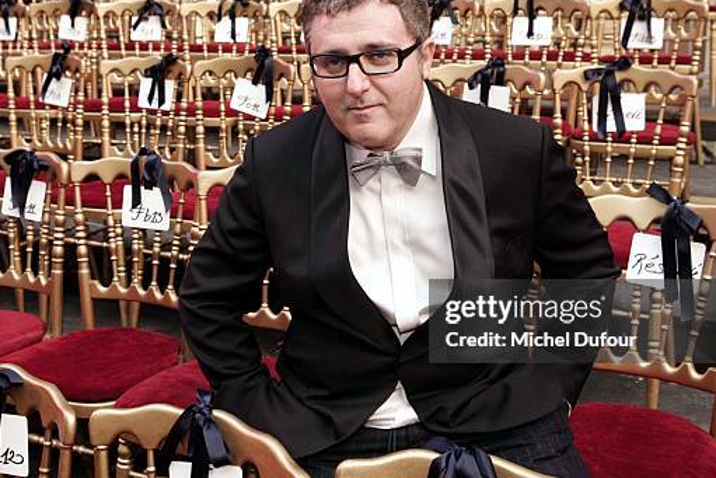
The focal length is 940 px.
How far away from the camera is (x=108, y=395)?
2037mm

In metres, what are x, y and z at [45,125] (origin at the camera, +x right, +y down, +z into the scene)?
(-1.25, -0.45, 3.76)

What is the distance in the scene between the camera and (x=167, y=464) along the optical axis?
1288mm

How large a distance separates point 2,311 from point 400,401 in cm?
142

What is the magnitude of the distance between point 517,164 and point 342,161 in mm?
277

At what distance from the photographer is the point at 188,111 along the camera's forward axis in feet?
11.8

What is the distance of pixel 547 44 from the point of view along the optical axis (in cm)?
375

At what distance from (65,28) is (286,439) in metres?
3.68

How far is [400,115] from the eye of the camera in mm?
1430

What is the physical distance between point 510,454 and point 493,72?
65.9 inches

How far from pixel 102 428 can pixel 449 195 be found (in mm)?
607

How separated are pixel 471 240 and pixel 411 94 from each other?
24 cm

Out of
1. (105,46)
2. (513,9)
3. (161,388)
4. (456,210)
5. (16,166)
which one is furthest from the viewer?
(105,46)

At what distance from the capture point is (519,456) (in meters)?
1.45

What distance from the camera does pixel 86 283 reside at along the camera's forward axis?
2337 millimetres

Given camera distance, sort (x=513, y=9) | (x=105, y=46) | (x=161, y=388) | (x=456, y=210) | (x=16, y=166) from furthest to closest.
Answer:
(x=105, y=46) → (x=513, y=9) → (x=16, y=166) → (x=161, y=388) → (x=456, y=210)

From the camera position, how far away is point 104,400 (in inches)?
80.0

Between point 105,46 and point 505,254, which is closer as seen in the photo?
point 505,254

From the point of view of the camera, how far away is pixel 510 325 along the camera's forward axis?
1.45 meters

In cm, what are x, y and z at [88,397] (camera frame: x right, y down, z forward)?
(-58, 34, 202)

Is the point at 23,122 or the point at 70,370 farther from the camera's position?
the point at 23,122

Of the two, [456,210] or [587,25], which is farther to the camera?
[587,25]

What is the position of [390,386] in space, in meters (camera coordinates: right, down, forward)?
(0.05, 0.23, 1.47)
